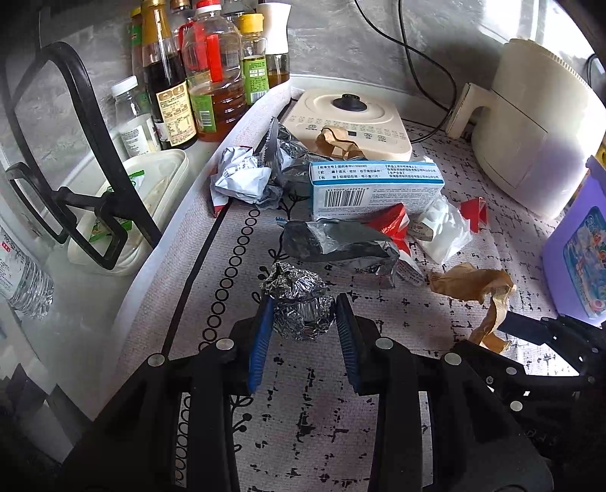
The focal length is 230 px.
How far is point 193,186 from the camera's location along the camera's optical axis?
187mm

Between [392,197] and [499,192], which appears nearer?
[392,197]

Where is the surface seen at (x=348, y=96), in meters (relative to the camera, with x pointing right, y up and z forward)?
(0.072, 0.231, 0.312)

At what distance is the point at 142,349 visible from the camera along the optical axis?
13.3 cm

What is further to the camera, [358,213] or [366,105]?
[366,105]

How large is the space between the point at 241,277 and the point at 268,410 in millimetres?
102

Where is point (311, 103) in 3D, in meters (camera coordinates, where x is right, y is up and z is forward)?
(0.013, 0.223, 0.325)

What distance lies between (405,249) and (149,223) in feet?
0.678

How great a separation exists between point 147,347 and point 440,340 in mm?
225

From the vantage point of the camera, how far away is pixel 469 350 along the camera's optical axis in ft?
0.344

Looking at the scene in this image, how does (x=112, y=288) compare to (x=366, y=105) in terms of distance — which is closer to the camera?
(x=112, y=288)

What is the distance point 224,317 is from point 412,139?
1.206 ft

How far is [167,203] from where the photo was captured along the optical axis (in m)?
0.208

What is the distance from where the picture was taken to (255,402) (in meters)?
0.123

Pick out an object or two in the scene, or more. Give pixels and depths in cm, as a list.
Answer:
- patterned mat (303, 435): 11.0 cm
- foil ball (299, 303): 11.4 cm

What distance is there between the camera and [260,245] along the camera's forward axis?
19.7 centimetres

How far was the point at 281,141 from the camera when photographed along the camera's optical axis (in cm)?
18.2

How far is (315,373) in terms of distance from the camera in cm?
13.7
